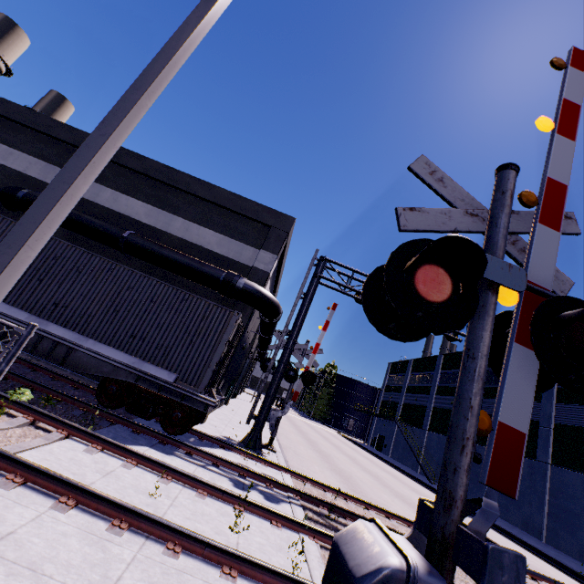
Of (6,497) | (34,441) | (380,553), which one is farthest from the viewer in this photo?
(34,441)

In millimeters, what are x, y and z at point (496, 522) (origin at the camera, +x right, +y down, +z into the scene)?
(13955, 15695, 19891)

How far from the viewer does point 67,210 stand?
273 centimetres

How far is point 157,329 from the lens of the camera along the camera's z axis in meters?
8.88

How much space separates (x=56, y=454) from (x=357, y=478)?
51.3ft

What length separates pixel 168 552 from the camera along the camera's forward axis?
377cm

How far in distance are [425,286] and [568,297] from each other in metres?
1.22

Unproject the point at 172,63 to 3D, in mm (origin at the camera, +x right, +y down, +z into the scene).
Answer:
(-1349, -2570, 3283)

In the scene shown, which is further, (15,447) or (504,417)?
(15,447)

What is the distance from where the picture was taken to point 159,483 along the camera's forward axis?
5.58 meters

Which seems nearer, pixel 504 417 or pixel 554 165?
pixel 504 417

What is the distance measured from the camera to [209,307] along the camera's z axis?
9.27 metres

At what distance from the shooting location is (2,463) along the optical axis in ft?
13.2

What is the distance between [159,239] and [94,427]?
9749 millimetres

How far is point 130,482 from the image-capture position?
5.16m

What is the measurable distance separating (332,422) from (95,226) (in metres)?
64.9

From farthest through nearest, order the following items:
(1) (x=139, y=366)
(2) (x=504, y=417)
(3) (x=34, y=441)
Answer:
(1) (x=139, y=366), (3) (x=34, y=441), (2) (x=504, y=417)

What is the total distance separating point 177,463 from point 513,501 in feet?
92.8

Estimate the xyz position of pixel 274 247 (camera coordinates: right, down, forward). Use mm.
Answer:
(-923, -2296, 15148)

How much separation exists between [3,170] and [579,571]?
35172mm

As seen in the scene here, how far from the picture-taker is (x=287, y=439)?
20.4m

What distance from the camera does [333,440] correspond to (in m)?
35.2

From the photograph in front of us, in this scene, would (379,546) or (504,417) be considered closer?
(379,546)
